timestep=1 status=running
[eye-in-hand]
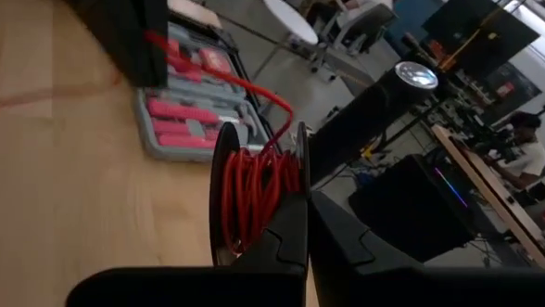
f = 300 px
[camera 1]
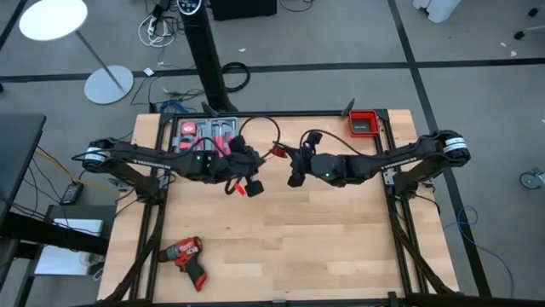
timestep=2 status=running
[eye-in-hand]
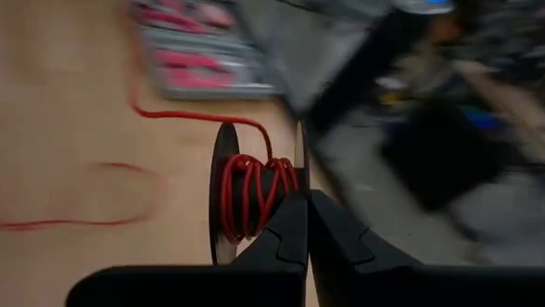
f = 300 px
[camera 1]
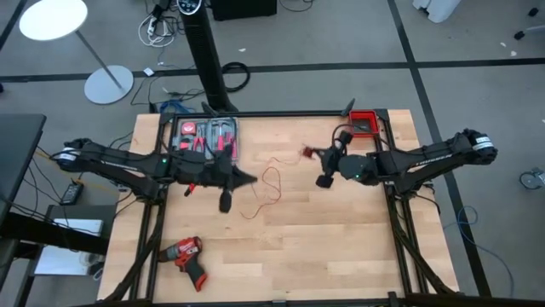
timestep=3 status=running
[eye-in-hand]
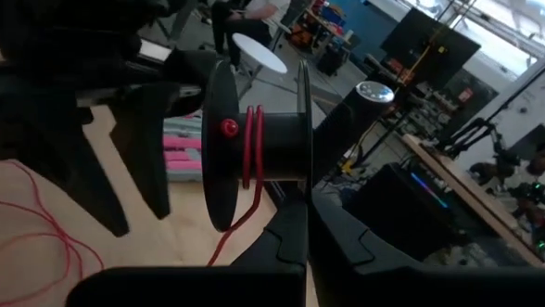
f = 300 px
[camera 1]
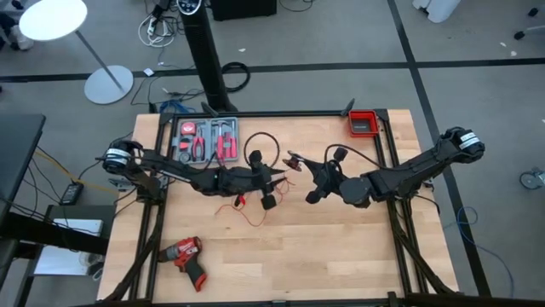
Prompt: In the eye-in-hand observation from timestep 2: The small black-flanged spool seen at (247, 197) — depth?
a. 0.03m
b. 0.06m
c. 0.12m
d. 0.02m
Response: c.

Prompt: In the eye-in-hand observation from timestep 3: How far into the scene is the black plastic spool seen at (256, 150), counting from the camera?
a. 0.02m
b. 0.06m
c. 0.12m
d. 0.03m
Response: c.

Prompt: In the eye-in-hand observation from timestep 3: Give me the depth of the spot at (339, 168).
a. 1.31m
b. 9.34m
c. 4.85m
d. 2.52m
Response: d.

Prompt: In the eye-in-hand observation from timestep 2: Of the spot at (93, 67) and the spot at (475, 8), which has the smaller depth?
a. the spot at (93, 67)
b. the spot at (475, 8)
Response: a.

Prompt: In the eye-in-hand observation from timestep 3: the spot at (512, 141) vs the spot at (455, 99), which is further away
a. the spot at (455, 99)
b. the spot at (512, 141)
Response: a.

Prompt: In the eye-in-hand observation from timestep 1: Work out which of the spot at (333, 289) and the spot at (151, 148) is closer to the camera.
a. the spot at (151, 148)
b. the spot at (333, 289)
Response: b.

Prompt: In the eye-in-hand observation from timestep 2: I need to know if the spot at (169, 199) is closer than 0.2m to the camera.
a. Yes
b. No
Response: b.

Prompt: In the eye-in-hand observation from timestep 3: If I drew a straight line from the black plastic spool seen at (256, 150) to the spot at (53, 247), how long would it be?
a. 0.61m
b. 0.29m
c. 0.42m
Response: b.

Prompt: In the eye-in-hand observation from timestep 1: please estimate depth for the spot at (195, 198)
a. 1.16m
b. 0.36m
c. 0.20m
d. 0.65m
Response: b.

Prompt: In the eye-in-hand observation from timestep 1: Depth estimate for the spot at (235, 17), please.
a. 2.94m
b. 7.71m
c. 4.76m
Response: a.

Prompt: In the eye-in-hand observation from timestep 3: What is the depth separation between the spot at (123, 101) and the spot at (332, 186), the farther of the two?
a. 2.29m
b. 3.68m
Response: a.

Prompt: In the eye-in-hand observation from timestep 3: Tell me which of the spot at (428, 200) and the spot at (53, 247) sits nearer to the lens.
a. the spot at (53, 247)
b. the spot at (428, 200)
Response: a.

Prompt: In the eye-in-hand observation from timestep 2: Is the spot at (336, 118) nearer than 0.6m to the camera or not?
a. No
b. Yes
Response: a.

